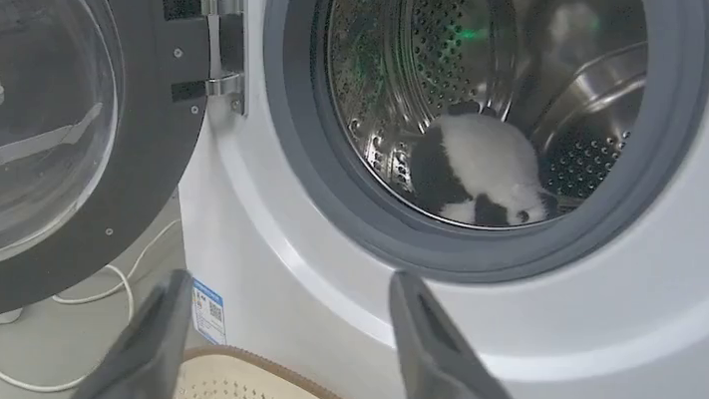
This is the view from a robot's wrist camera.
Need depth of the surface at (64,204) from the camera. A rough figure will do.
I'd say 36 cm.
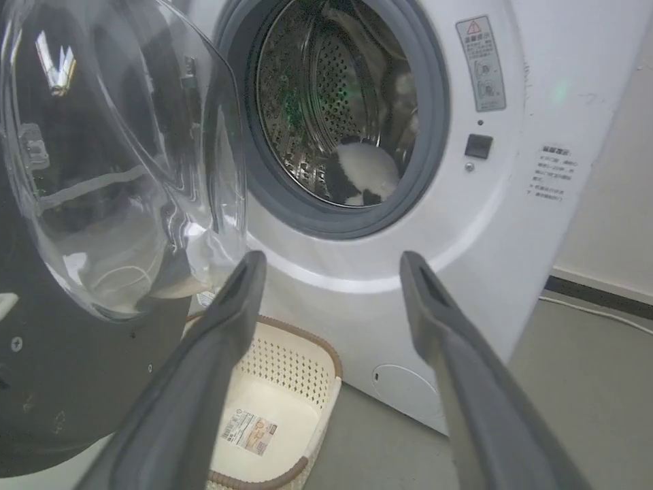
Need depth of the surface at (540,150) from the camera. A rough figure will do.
I'd say 29 cm.
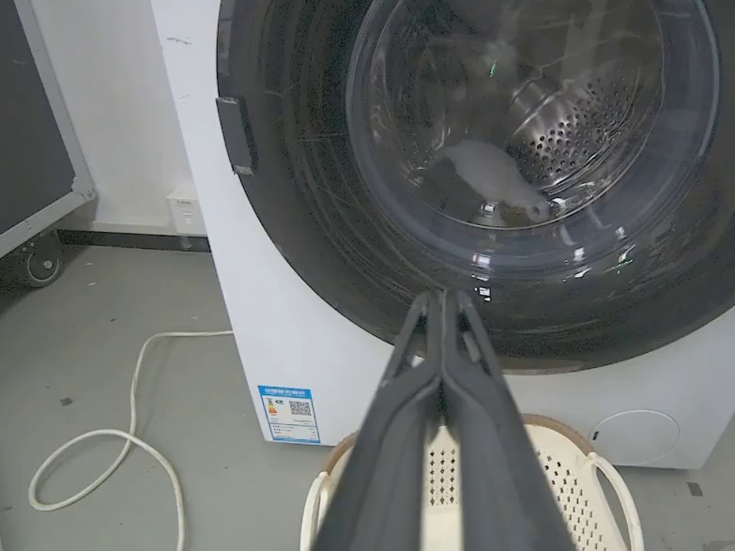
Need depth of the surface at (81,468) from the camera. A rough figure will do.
I'd say 71 cm.
